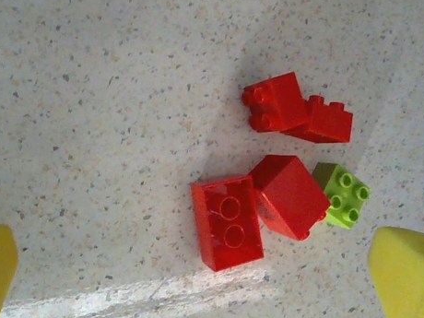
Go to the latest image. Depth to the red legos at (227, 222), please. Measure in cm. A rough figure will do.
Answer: 21 centimetres.
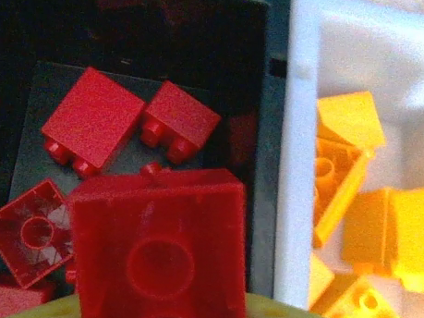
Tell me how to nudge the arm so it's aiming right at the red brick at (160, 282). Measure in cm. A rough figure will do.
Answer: 0 centimetres left, 3 centimetres up.
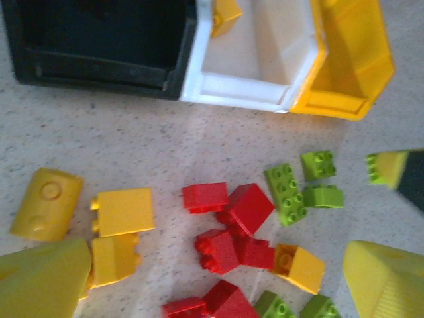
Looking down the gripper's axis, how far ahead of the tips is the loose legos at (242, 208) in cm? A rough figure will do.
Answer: 12 centimetres.
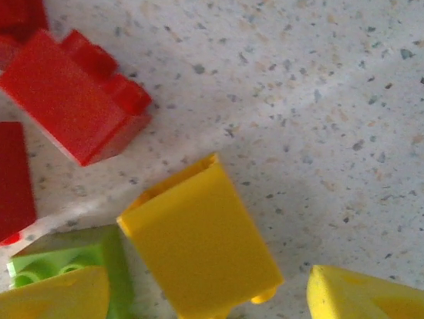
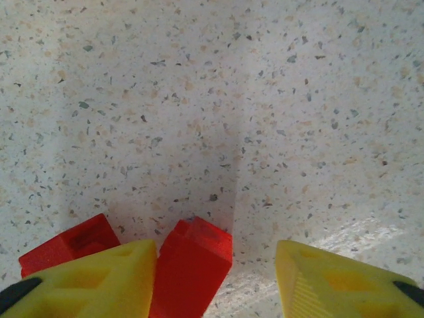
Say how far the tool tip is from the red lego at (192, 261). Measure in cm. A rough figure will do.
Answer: 1 centimetre.
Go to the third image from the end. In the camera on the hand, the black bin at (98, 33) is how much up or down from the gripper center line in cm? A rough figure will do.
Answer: 7 centimetres up.
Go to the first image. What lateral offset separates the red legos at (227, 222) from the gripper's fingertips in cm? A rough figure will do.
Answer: 2 centimetres right.
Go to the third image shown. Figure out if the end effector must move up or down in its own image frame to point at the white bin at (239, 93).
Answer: Up.
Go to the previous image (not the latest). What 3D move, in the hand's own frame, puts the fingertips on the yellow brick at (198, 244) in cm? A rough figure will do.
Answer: 0 centimetres left, 2 centimetres up, 0 centimetres back.
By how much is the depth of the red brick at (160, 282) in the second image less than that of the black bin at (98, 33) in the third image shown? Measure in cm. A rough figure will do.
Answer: 17 centimetres.
